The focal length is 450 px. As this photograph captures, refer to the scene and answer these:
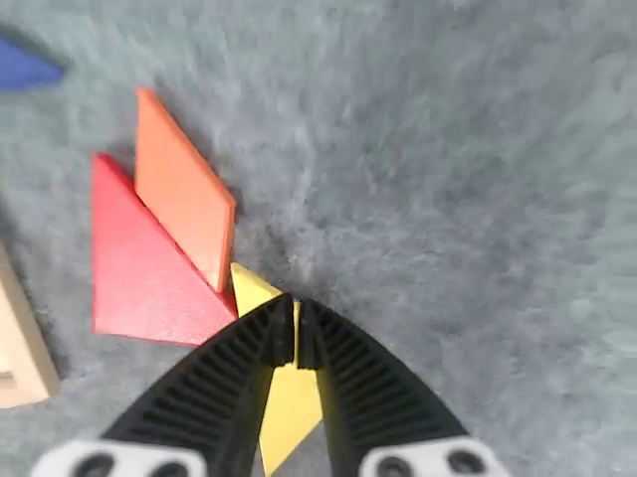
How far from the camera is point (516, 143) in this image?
0.523 feet

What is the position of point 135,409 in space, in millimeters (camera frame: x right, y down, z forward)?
(-33, 32, 83)

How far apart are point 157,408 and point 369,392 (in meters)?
0.041

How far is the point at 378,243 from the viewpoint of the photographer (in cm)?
17.0

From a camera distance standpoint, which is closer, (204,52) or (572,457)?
(204,52)

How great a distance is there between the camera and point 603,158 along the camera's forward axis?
16.1 centimetres

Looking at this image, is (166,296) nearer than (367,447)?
No

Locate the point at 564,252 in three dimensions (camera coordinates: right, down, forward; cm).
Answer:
(9.4, 0.7, 17.0)

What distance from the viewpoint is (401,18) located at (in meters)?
0.149

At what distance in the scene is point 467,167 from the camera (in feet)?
0.531

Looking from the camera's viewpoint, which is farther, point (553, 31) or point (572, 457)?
point (572, 457)

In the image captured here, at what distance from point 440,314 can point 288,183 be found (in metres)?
0.078

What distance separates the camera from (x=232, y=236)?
0.554ft

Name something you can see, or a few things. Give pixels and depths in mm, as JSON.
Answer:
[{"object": "yellow triangle", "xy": [291, 402], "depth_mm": 179}]

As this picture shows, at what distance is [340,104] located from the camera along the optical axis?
157mm

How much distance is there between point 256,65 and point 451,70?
66 millimetres

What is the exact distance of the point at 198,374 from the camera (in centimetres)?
9.4

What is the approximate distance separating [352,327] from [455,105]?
0.089m
